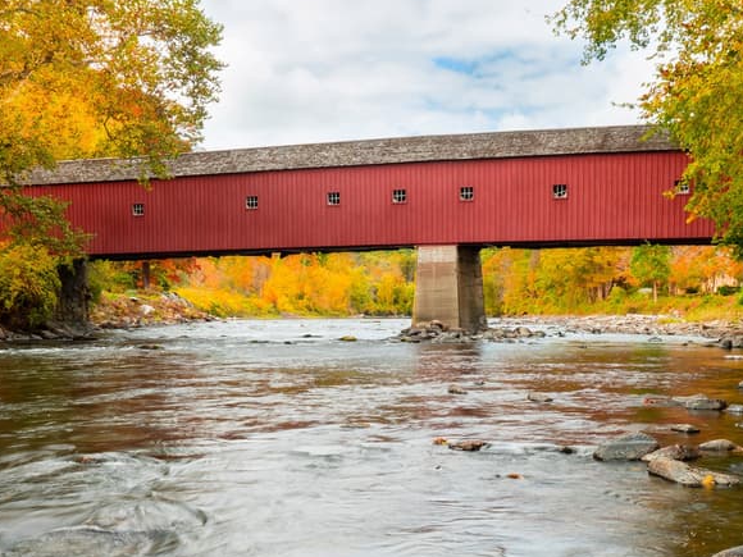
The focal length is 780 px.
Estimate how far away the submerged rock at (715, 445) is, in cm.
534.0
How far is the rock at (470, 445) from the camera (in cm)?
560.5
